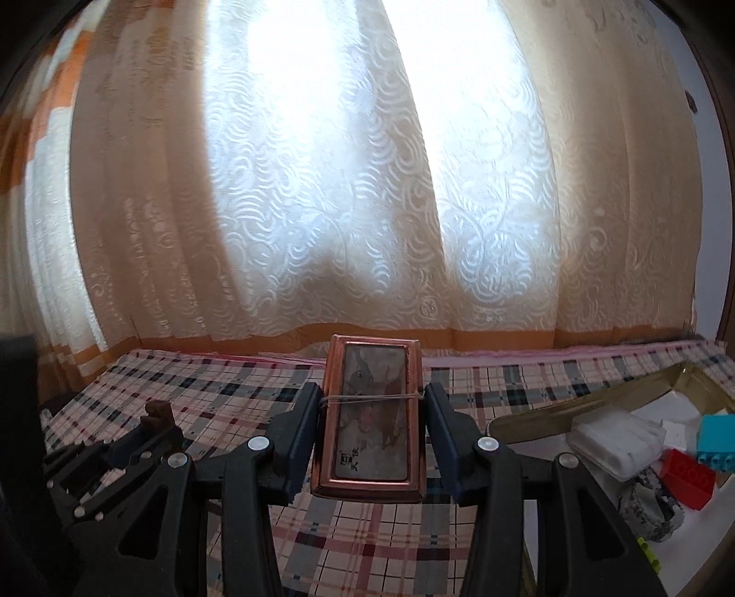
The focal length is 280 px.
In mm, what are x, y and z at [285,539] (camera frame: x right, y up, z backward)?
(-59, -155, -144)

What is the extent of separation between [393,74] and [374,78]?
2.0cm

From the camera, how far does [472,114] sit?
0.22 m

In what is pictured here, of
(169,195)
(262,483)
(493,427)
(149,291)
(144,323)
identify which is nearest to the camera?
(262,483)

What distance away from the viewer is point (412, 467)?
9.3 centimetres

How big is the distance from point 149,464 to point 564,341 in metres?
0.45

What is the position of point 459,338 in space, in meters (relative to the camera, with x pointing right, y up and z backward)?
(0.113, -0.027, -0.348)

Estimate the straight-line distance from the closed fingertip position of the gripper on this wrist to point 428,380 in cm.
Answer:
19.3

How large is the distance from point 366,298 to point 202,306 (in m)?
0.25

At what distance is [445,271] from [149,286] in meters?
0.48

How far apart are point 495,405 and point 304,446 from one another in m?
0.23

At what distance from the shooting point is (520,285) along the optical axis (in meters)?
0.29

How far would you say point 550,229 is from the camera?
255 mm

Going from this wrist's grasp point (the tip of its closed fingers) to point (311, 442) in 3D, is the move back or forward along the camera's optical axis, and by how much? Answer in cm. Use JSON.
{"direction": "back", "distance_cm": 3.3}

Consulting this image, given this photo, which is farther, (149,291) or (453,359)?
(149,291)

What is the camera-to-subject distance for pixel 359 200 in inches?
11.47

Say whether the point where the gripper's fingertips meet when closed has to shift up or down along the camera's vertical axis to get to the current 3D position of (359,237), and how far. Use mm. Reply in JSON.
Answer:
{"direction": "up", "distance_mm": 127}

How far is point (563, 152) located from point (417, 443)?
0.35m

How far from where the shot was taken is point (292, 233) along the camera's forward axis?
340 millimetres

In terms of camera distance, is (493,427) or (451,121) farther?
(451,121)

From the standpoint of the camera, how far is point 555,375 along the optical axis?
0.27m

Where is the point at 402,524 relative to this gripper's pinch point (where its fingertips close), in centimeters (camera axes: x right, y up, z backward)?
(2.0, -10.5, -2.5)

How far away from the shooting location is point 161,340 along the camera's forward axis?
16.87 inches

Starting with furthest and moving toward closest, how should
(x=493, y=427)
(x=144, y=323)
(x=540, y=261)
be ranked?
(x=144, y=323)
(x=540, y=261)
(x=493, y=427)

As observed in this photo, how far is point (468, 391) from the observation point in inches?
11.07

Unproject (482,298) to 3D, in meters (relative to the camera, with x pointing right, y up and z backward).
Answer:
(0.132, 0.021, -0.314)

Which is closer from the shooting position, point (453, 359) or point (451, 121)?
point (451, 121)
